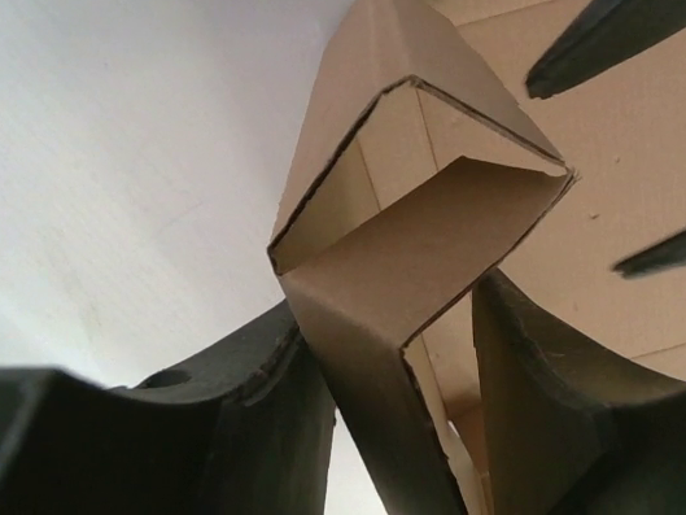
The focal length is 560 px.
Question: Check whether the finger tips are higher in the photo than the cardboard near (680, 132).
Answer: no

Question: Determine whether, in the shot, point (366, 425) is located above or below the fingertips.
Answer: below

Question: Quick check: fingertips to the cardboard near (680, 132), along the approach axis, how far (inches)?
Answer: about 3.7in

